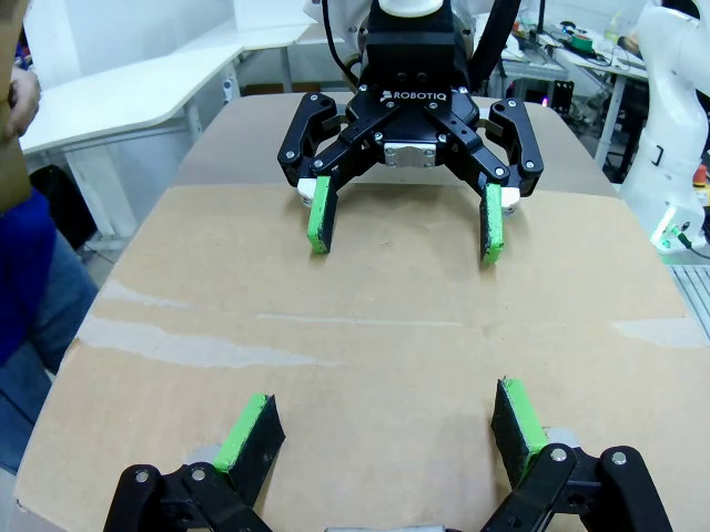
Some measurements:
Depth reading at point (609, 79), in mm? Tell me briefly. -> 1480 mm from the camera.
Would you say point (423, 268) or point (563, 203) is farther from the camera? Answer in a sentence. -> Point (563, 203) is deeper.
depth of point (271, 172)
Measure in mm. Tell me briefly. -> Roughly 479 mm.
